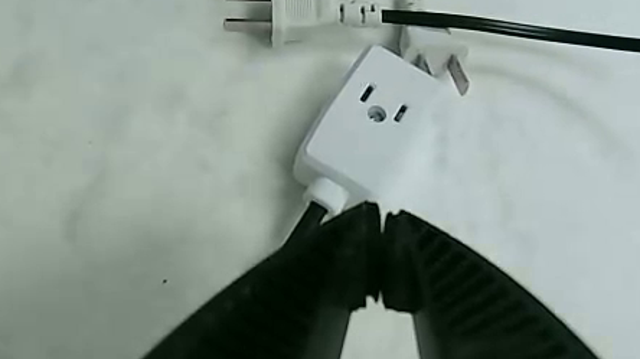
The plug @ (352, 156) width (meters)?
0.032 meters, roughly.
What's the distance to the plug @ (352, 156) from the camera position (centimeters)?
That's 20.9 centimeters.
